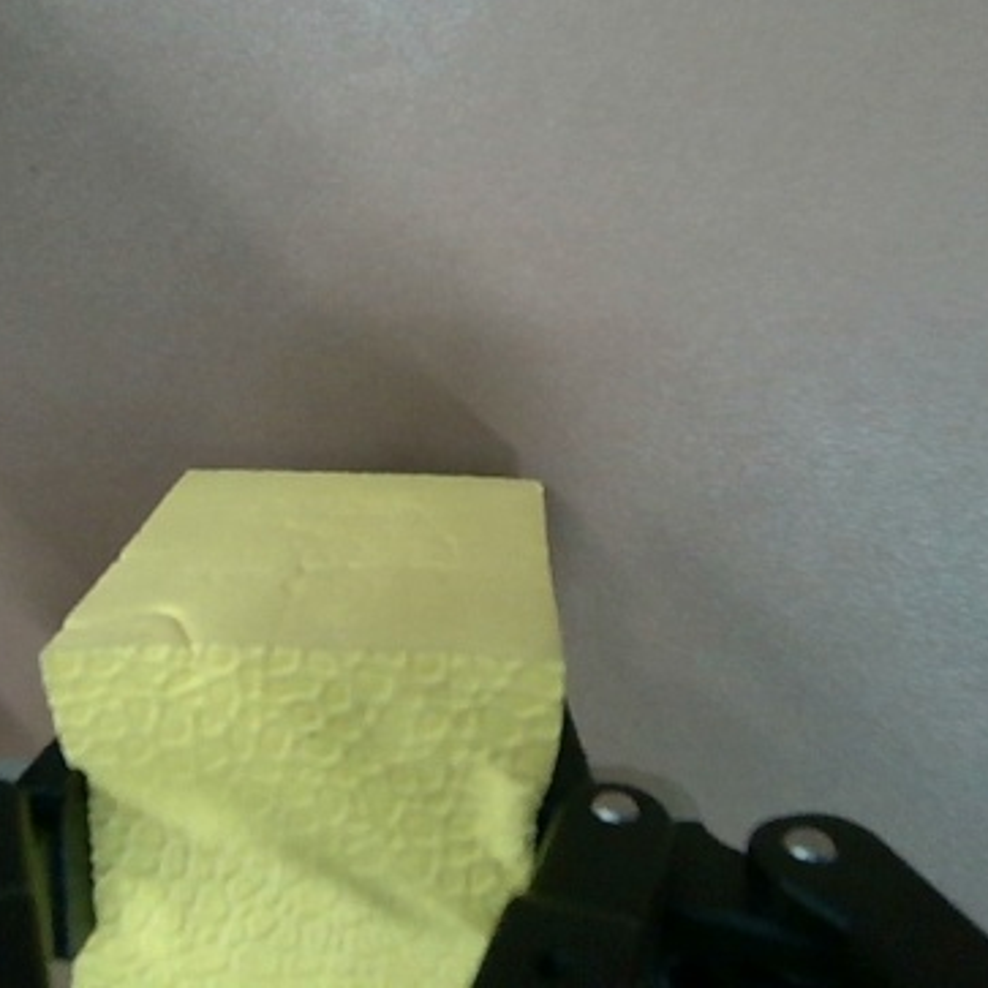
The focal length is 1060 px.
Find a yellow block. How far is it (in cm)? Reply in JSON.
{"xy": [303, 689], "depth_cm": 11.9}
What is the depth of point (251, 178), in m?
0.177
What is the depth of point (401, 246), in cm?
17.7
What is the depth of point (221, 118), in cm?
17.6
